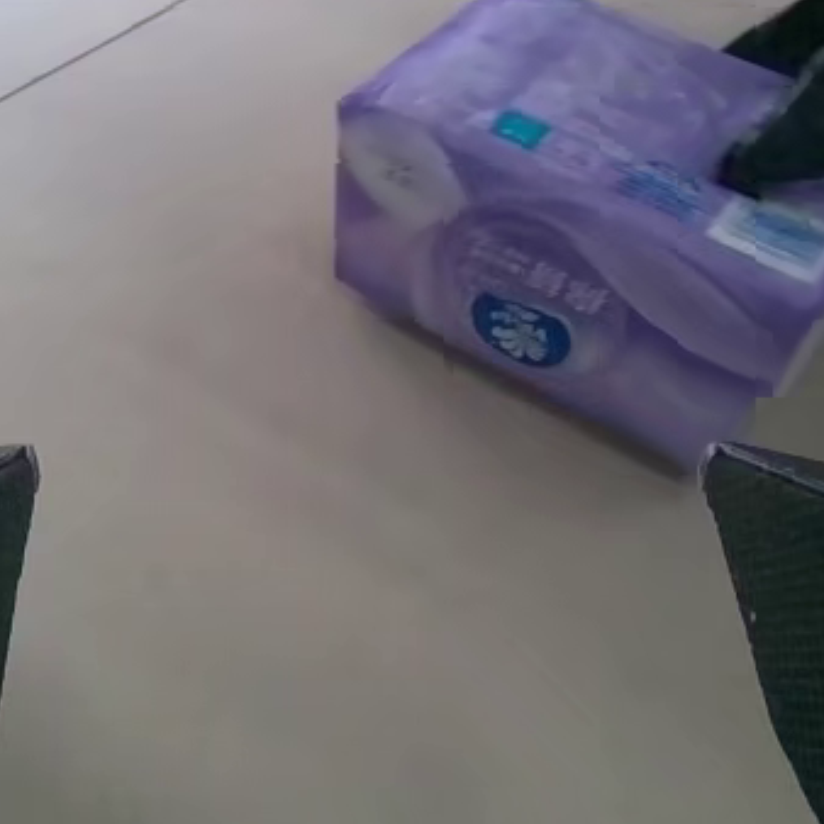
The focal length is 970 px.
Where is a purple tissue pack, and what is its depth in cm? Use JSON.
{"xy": [535, 210], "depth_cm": 21.5}
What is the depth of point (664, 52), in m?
0.255
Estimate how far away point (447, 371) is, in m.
0.258
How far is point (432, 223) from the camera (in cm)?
23.5
